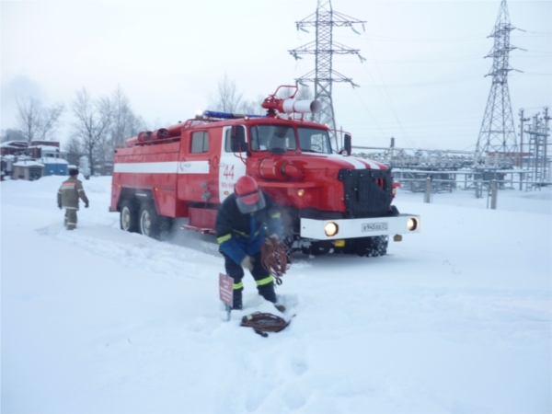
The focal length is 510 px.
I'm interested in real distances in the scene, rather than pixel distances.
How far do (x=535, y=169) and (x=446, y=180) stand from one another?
30.2 ft

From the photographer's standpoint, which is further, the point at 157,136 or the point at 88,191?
the point at 88,191

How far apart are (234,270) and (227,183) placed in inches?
158

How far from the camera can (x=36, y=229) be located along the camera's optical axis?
1237 centimetres

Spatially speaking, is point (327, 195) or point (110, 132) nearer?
point (327, 195)

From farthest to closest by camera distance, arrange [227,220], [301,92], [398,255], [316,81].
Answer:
[301,92] > [316,81] > [398,255] > [227,220]

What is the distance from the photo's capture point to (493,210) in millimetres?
15625

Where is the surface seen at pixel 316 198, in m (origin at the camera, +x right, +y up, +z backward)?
(0.66, 0.14, -8.23)

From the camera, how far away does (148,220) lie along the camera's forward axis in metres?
12.2

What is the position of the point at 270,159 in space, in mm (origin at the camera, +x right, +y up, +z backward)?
(-85, 792, -8555)

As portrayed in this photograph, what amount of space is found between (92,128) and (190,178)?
3861 centimetres

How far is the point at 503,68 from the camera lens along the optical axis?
3275cm

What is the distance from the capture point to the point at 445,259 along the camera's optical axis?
9.08 meters

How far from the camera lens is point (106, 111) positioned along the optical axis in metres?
46.8

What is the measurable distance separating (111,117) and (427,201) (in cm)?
3647

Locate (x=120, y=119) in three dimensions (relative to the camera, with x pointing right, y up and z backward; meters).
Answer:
(-14.78, 8.37, -48.78)

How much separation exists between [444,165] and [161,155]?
25095mm

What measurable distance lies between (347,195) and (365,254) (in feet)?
6.00

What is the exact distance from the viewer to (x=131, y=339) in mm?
4762

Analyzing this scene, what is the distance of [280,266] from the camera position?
601 centimetres

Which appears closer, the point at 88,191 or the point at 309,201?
the point at 309,201

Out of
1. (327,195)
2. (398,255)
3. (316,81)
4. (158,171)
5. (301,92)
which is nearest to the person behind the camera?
(327,195)

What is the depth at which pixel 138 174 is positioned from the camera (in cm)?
1277
